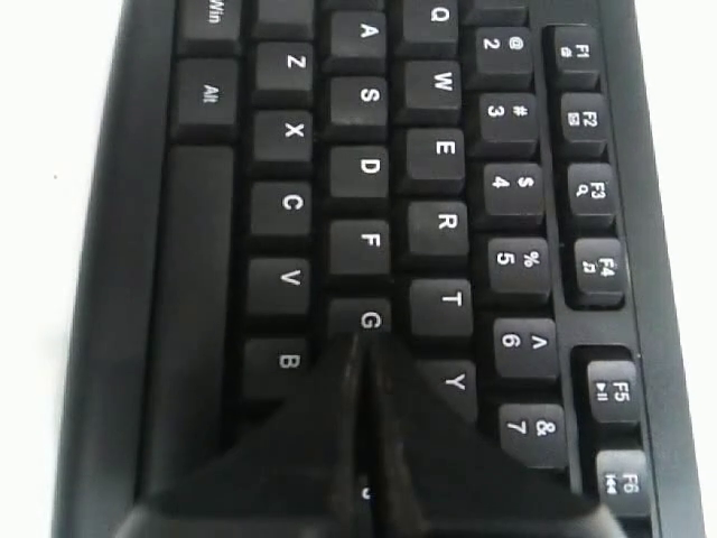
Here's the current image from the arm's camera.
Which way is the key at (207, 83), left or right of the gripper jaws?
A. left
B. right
A
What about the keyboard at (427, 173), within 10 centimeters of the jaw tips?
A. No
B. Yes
B
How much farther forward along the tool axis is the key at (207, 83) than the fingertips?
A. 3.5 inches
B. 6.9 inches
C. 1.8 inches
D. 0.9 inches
C
